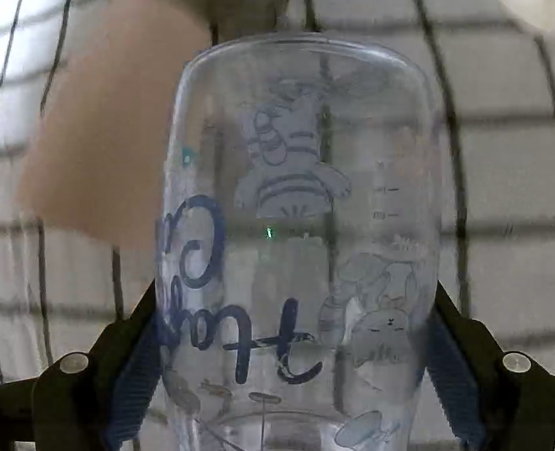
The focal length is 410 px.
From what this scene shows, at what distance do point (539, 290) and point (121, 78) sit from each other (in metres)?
0.21

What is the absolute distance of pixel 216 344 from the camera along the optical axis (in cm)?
8.8

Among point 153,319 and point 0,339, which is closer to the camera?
point 153,319

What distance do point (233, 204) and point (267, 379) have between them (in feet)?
0.13

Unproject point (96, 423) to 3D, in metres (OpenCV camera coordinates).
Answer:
(-0.036, 0.040, 0.069)

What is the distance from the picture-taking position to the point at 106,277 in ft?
0.69

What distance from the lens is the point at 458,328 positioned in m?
0.09

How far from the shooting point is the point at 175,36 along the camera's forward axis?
157 millimetres

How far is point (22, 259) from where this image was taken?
0.23 metres

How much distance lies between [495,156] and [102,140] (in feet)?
0.56

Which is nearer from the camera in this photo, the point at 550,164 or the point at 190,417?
the point at 190,417

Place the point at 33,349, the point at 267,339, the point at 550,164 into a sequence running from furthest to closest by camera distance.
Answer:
1. the point at 33,349
2. the point at 550,164
3. the point at 267,339

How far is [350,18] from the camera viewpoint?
187 mm

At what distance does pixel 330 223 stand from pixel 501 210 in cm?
12.1

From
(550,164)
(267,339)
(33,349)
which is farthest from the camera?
(33,349)

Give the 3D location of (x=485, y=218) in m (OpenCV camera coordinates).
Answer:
(0.094, -0.001, 0.167)

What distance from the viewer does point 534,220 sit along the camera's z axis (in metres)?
0.16

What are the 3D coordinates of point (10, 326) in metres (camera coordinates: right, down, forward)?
(-0.180, 0.074, 0.226)

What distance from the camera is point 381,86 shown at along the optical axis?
0.09 meters

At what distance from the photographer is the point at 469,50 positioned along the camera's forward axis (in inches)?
6.77

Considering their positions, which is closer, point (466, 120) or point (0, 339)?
point (466, 120)

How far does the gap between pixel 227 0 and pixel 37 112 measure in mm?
153

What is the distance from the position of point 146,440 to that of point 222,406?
15.0 centimetres
